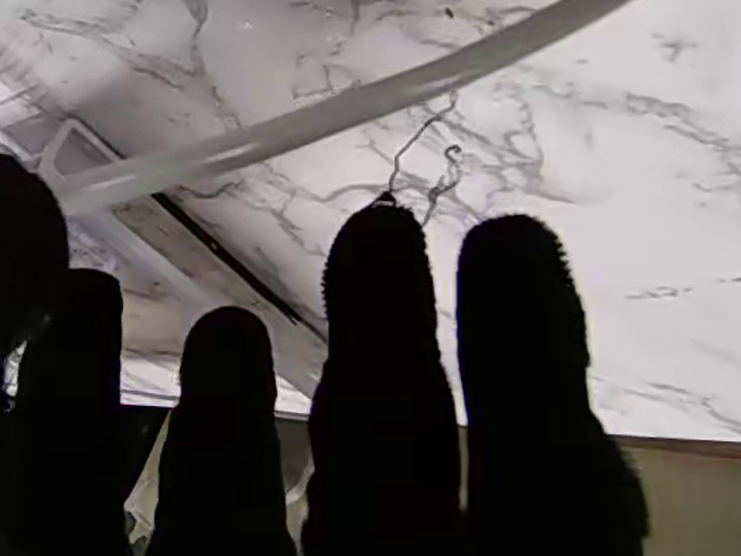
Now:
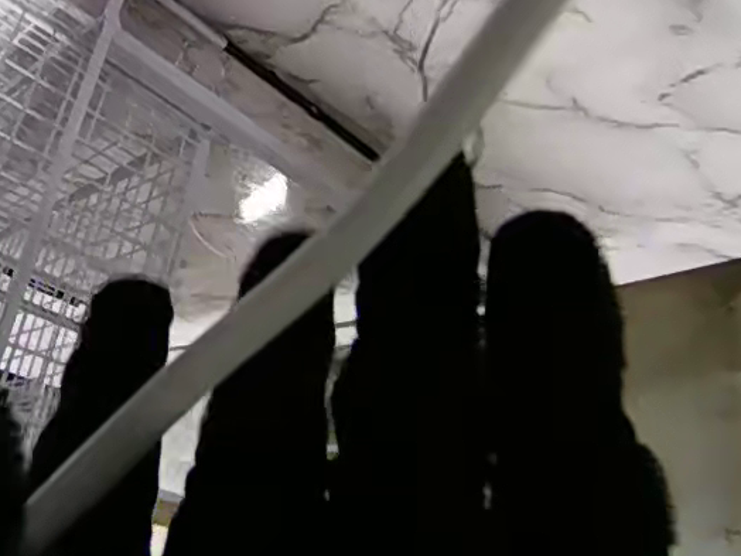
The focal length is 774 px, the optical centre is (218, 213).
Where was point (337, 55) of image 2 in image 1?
[235, 214]
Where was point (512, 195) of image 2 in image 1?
hidden
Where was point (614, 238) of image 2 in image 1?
hidden
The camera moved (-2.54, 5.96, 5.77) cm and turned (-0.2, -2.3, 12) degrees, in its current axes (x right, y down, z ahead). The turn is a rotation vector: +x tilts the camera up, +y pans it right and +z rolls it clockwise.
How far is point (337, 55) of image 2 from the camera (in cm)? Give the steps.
Match in image 1: (235, 214)
Lens distortion: small
With the camera's turn undone = (235, 214) rotated by (0.2, 2.3, -12) degrees = (265, 205)
Parallax in y = 205 − 55 = 150 px
Pixels from centre = 205 − 213 = -8 px
Depth = (focal length × move down − pixels from centre × move ahead) / parallax = (774 × 5.96 − (-8) × 5.77) / 150 = (4613.04 − (-46.16)) / 150 = 4659.2 / 150 = 31.1 cm
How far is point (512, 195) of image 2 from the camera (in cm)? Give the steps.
Match in image 1: hidden, so can't triangulate
Depth ≈ 37.4 cm
